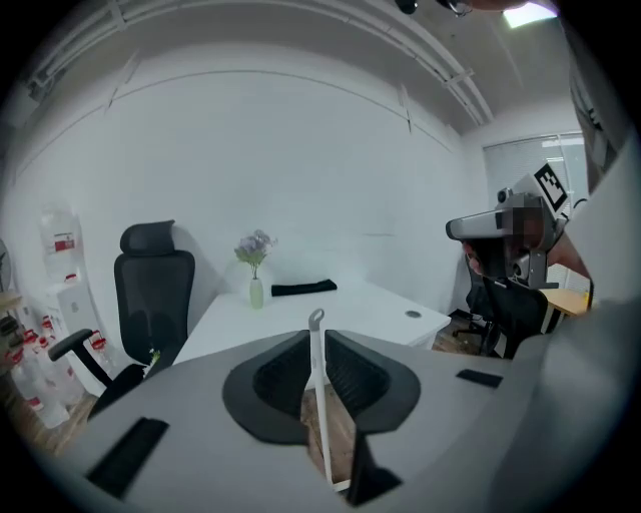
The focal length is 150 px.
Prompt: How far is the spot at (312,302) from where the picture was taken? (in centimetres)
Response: ~68.7 cm

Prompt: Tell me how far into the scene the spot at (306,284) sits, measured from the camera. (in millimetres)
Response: ~878 mm

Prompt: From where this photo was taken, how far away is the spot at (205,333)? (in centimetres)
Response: ~39.4 cm

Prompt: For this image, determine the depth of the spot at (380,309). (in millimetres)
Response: ~604 mm

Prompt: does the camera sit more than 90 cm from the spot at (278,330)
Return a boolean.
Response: false

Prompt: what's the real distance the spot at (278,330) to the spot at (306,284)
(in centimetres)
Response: ~43.1 cm

